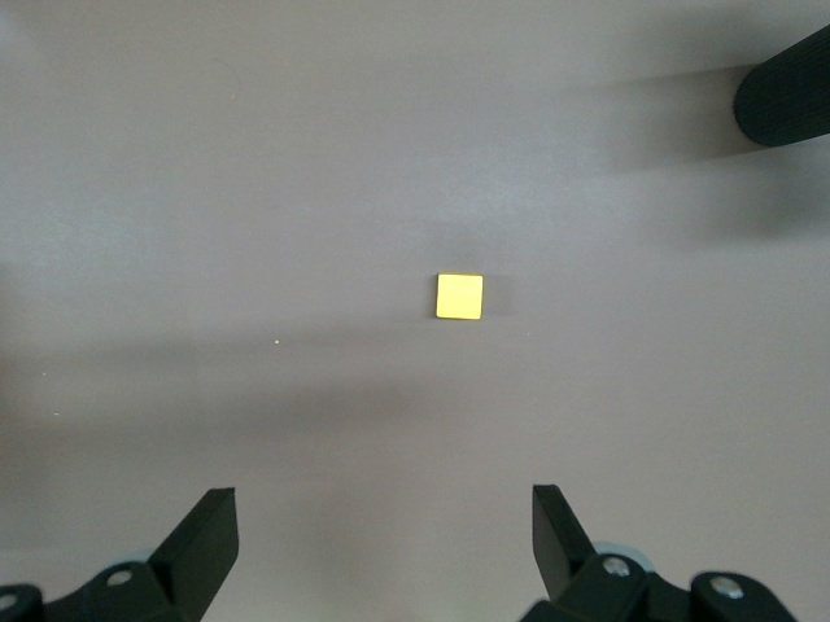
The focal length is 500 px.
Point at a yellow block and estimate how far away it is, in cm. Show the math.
Location: (459, 290)
Opposite edges: (458, 317), (461, 273)
Apparent size = √((461 - 458)² + (317 - 273)²) = 44 px
Real size ≈ 5.0 cm
Depth = focal length × real size / apparent size = 500 × 5.0 / 44 = 56.8 cm
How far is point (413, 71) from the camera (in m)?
0.585
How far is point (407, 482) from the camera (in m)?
0.648
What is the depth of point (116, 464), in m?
0.662
